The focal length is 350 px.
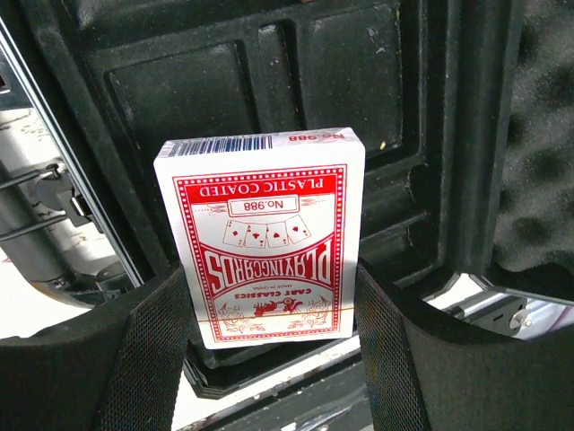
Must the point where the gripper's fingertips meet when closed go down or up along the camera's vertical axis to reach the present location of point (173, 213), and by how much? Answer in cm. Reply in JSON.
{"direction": "up", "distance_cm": 2.1}

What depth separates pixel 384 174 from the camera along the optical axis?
23.5 cm

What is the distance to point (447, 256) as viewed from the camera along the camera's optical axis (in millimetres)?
271

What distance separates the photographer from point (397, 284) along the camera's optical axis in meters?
0.28

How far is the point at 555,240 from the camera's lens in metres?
0.24

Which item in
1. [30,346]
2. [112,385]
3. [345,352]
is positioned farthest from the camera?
[345,352]

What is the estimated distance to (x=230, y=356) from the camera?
0.799 feet

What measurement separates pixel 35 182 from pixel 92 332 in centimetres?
13.4

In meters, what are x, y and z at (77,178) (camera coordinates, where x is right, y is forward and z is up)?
(-0.088, 0.144, 0.017)

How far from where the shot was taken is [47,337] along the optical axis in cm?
6.9

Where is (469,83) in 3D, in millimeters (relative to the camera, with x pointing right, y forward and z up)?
(103, 199, 78)

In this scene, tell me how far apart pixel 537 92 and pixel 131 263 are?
0.805 feet

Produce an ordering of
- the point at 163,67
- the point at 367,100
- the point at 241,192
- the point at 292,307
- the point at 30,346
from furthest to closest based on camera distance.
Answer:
the point at 367,100
the point at 163,67
the point at 292,307
the point at 241,192
the point at 30,346

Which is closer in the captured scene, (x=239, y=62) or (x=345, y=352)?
(x=239, y=62)

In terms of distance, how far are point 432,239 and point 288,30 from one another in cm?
18.1

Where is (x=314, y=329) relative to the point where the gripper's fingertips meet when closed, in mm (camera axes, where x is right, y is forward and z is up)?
(17, 1, -28)

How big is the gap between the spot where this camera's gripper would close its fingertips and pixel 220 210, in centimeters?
4.3

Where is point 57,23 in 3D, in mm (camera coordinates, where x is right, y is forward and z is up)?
(-87, 130, 73)

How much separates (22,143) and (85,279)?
3.06 inches

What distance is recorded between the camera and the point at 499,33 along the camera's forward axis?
7.01 inches

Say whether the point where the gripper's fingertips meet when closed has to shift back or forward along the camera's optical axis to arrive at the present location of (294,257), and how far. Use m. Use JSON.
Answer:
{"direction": "back", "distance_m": 0.021}

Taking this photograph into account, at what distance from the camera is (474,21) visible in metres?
0.18

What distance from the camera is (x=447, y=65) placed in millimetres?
198

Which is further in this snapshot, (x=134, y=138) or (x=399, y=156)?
(x=399, y=156)

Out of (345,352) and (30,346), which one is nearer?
(30,346)

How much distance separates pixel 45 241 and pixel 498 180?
0.878 ft

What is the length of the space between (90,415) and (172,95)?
0.509 ft
